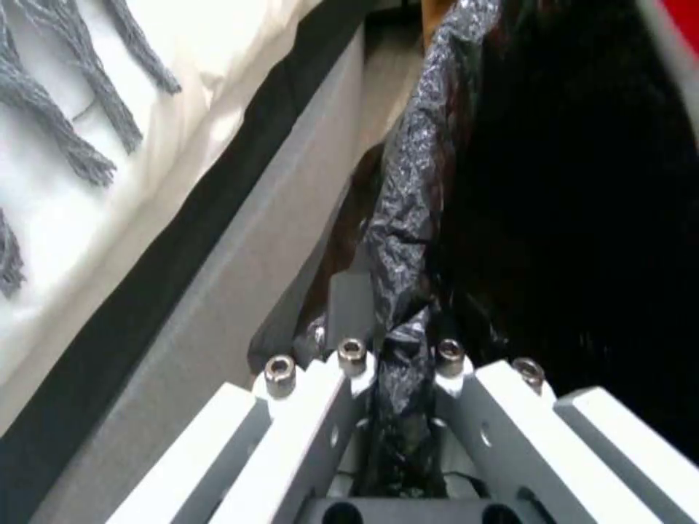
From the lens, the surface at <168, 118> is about 0.288 m away.
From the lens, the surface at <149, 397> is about 0.356 m away.
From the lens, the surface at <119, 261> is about 0.284 m away.
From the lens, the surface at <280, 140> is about 0.542 m away.
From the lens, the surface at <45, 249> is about 0.209 m away.
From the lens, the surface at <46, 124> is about 0.209 m away.
